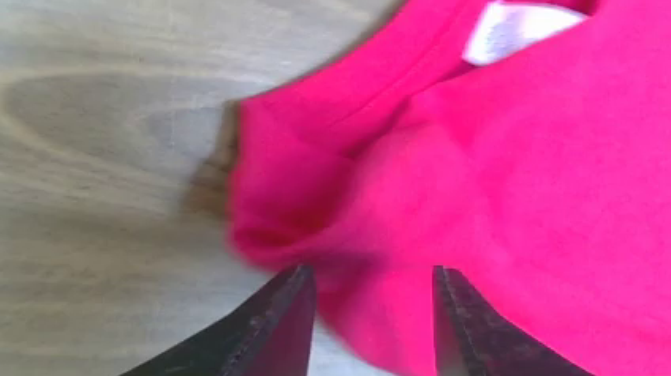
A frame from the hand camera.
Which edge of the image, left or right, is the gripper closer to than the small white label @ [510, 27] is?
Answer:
left
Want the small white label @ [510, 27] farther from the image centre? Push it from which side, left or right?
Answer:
left
